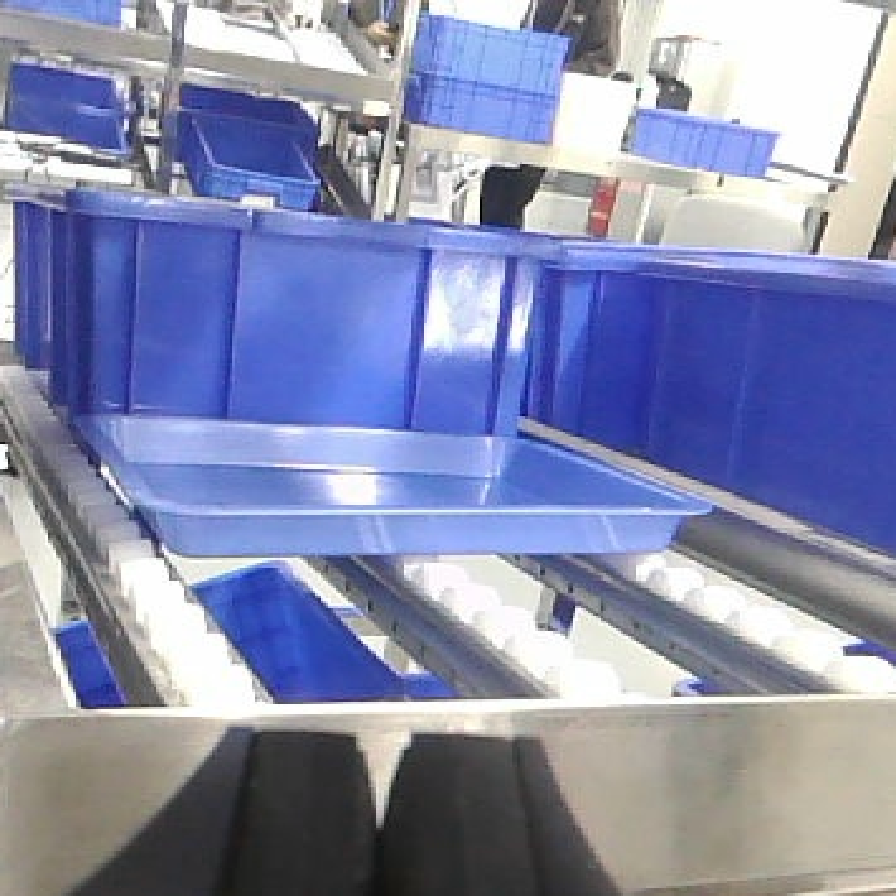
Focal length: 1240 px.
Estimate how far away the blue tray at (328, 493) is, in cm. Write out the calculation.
Actual span ≈ 33.6 cm
Opposite edges: (118, 482), (690, 514)
Span in pixels = √((690 − 118)² + (514 − 482)²) = 573 px
Distance = focal length × actual span ÷ span in pixels = 1240 × 33.6 ÷ 573 = 72.7 cm
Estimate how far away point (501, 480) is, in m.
0.867
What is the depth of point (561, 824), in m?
0.102
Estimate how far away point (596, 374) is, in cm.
100.9
